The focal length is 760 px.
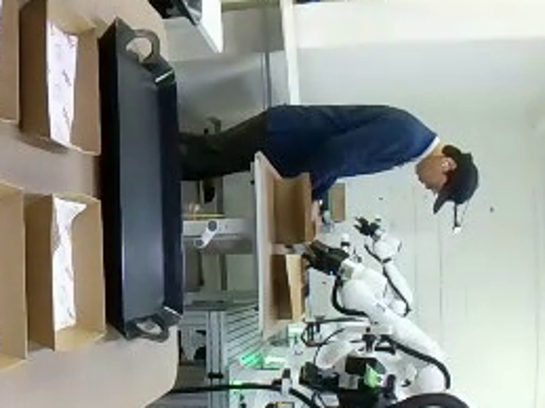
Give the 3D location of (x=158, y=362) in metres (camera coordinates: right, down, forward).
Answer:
(-0.158, 0.224, 1.050)

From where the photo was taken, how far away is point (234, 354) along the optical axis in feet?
8.763

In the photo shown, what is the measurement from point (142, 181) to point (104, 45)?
0.650 feet

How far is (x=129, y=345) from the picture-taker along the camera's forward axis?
3.043 feet

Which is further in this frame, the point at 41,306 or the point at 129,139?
the point at 129,139

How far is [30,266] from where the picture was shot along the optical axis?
0.657 metres

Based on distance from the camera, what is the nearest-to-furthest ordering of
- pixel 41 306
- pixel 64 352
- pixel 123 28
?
pixel 41 306 → pixel 64 352 → pixel 123 28

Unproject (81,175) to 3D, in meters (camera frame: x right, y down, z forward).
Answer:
(-0.203, -0.032, 0.797)

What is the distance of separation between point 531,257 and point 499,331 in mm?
522

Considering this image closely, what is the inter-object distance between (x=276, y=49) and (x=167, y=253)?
314.6 centimetres

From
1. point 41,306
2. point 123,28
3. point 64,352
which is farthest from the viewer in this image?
point 123,28

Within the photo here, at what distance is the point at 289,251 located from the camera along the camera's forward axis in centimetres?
265.0

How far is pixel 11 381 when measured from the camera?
0.608m

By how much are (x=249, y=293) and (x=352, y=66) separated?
2.080 metres

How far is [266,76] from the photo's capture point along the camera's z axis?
162.58 inches

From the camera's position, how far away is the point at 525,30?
3.905 m

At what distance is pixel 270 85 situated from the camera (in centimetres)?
412.3

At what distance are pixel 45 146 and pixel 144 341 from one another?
36.6 centimetres

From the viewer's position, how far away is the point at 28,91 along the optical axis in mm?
667

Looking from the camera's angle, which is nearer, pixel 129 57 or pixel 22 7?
pixel 22 7

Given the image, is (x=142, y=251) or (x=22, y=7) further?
(x=142, y=251)

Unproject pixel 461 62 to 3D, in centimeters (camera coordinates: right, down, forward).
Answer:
(108.5, -80.8, 420.8)

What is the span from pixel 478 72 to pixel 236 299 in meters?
2.430
